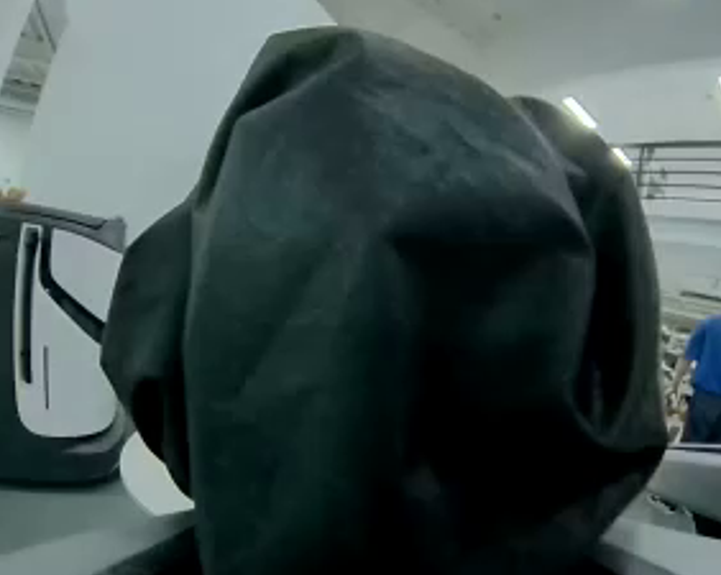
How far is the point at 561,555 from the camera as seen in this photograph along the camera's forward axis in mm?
71

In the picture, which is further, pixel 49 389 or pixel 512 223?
pixel 49 389

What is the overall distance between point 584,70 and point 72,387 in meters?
8.13

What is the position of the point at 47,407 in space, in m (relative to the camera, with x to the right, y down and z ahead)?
(-1.169, 0.425, 1.177)

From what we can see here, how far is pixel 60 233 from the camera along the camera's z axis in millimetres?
1183

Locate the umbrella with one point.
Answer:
(392, 330)

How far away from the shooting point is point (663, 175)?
4.52 metres

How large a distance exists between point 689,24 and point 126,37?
6787mm

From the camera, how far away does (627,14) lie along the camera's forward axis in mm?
4397

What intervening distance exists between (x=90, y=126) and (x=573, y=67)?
7346mm

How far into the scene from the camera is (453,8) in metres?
5.88

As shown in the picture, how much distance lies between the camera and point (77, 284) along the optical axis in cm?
124.2

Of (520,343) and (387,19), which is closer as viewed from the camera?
(520,343)

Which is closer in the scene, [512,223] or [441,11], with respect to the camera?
[512,223]

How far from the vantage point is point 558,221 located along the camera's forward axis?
76 millimetres

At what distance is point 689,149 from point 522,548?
6.95 m

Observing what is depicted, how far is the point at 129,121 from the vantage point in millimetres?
2340

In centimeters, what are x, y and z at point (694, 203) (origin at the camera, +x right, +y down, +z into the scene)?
(401.5, -110.1, 374.9)
